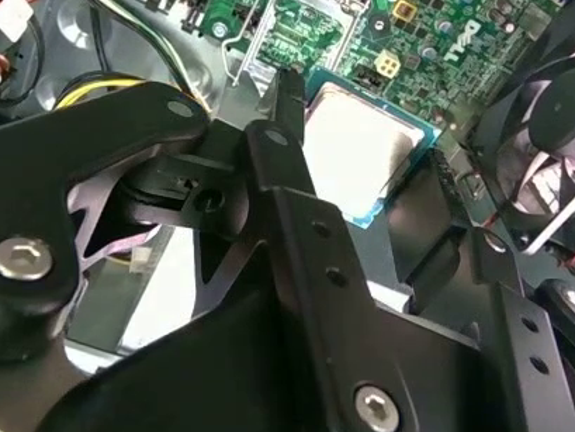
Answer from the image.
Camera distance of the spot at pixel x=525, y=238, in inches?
8.2 inches
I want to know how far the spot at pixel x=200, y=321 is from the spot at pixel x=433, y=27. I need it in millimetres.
268 millimetres
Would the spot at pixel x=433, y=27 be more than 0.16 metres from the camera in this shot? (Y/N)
Y
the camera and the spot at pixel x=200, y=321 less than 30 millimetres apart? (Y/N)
N
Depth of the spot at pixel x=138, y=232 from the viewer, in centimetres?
10.5 centimetres
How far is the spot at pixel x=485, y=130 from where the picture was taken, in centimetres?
26.8 centimetres
